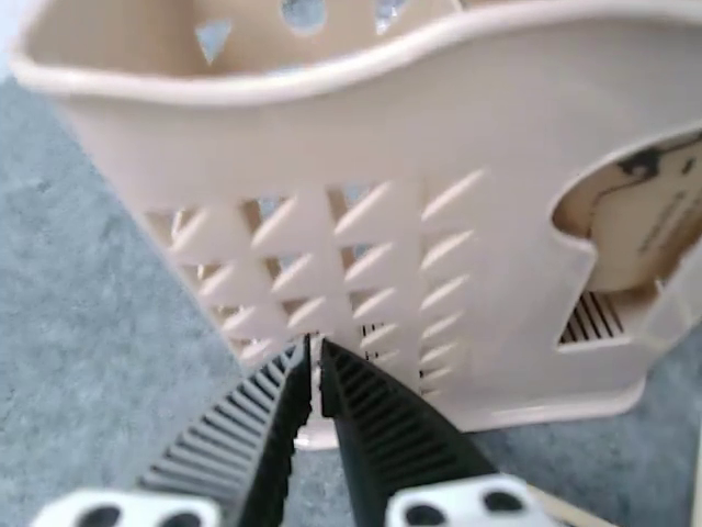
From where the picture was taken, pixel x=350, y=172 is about 0.09 m away.
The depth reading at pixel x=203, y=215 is 0.09 m.
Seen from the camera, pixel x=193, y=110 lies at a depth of 0.07 m.
